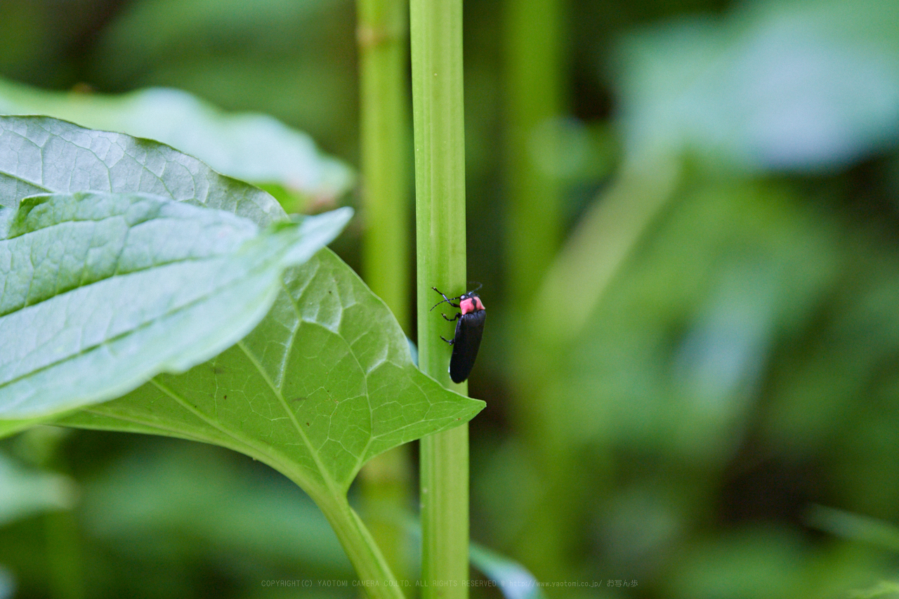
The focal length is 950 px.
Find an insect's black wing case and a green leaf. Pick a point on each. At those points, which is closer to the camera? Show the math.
Insect's black wing case: at (466, 345), depth ≈ 10.2 cm
Green leaf: at (300, 387), depth ≈ 7.9 cm
Depths: 7.9 < 10.2
Closer to the camera: green leaf
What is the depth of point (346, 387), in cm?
8.0
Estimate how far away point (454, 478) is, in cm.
8.6
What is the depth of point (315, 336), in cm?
7.8
